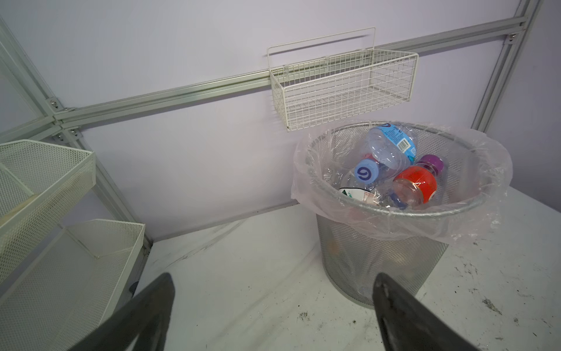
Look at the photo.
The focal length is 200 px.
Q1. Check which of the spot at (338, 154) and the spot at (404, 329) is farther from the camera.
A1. The spot at (338, 154) lies farther out.

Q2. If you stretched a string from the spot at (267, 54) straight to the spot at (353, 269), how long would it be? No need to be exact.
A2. About 46 centimeters.

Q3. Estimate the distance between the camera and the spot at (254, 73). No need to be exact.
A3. Maybe 47 centimeters.

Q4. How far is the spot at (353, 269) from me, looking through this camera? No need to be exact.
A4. That's 35 centimeters.

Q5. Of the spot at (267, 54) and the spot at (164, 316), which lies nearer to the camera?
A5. The spot at (164, 316) is closest.

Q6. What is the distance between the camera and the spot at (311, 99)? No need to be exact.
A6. That's 53 centimeters.

